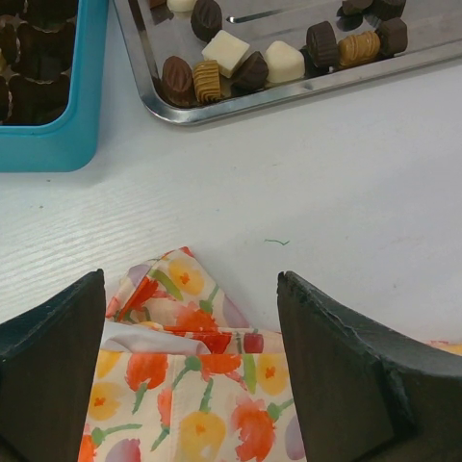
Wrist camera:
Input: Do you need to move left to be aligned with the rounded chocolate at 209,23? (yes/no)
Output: no
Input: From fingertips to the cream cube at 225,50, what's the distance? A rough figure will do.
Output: 228 millimeters
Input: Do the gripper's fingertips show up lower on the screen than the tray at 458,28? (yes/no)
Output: yes
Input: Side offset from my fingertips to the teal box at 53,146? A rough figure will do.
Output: left 91 millimeters
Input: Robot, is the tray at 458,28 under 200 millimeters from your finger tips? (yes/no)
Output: no
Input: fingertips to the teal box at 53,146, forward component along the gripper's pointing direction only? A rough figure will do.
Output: 134 millimeters
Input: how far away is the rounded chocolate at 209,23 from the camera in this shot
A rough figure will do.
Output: 328 millimeters
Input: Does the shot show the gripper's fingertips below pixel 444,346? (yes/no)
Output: no
